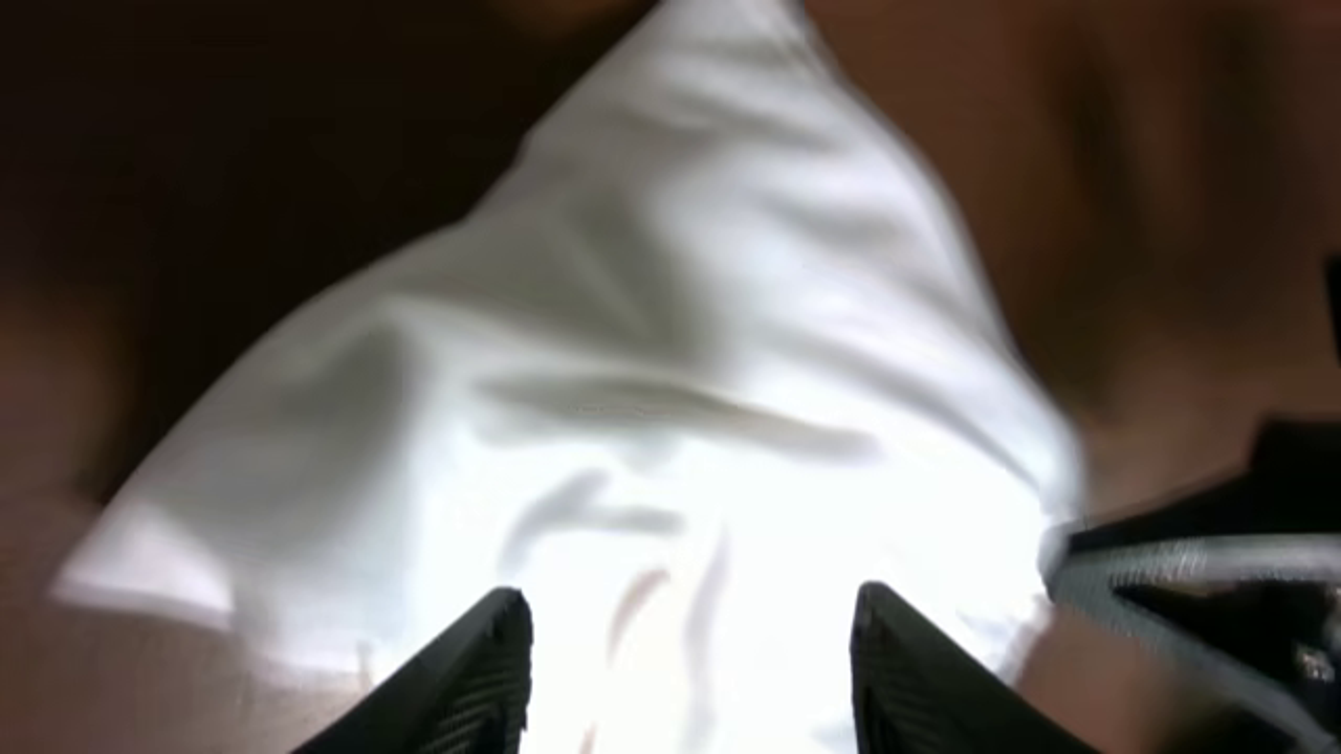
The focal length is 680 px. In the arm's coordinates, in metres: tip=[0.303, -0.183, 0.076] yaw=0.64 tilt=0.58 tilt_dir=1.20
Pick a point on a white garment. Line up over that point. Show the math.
White garment: pixel (663, 405)
Spot straight below the gripper: (517, 476)
Gap right in the picture ~ 0.038 m
Gap up in the picture ~ 0.014 m
Picture right, in the arm's axes = (cos(yaw), sin(yaw)) = (cos(0.64), sin(0.64)) = (0.802, 0.597)
Picture up, in the arm's axes = (-sin(yaw), cos(yaw)) = (-0.597, 0.802)
Move = gap right * picture right + gap up * picture up = 0.038 * (0.802, 0.597) + 0.014 * (-0.597, 0.802) = (0.022, 0.034) m
Goal = tip + move = (0.303, -0.183) + (0.022, 0.034) = (0.325, -0.149) m
Length of the move = sqrt(0.022**2 + 0.034**2) = 0.040 m
Already lined up (within 0.02 m)? 0.040 >= 0.02, so no
